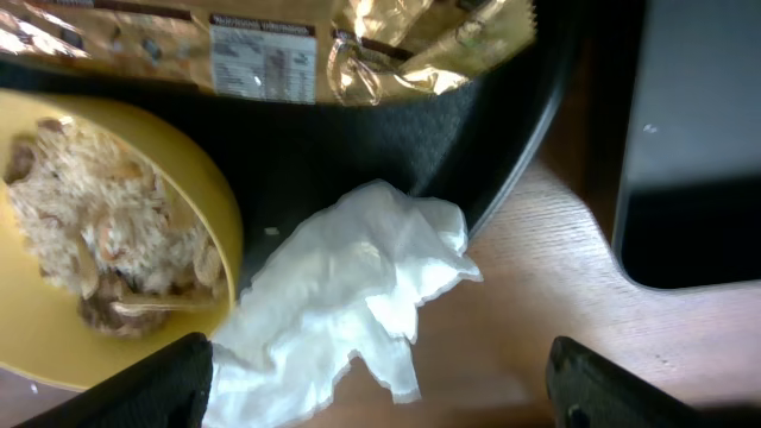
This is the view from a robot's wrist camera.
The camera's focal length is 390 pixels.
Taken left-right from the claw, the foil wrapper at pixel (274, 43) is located 1.2 inches left.
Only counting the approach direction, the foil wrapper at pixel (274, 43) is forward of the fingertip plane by 2.0 inches.
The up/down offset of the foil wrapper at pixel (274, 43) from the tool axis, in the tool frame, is 2.7 inches up.
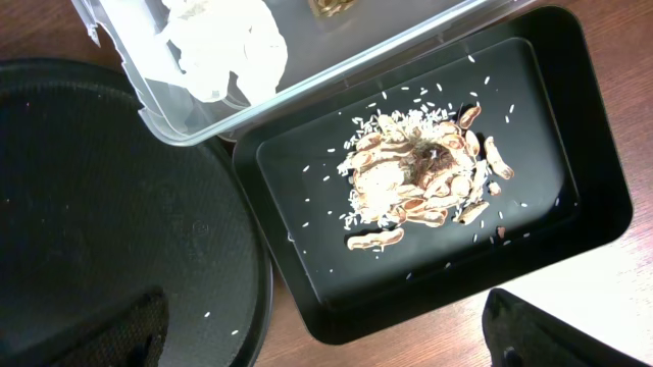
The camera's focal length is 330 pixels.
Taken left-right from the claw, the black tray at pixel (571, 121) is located 8.1 inches right.
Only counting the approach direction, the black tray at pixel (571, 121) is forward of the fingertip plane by 7.9 inches.
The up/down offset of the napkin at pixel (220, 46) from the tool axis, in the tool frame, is 2.4 inches up.
